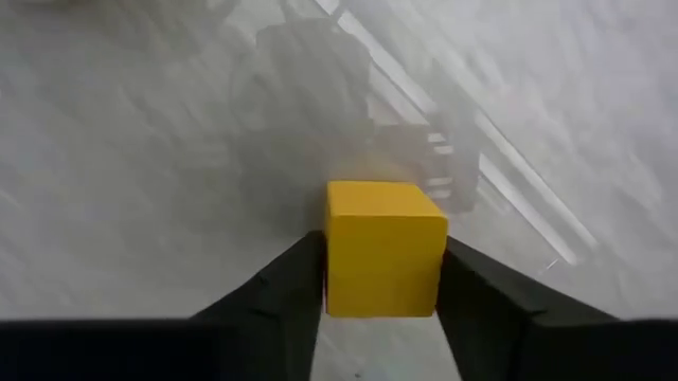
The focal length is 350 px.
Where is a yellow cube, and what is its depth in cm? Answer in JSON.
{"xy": [387, 222], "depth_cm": 8.4}
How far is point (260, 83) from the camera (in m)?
0.108
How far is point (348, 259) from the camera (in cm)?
8.6
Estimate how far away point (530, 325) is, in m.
0.057
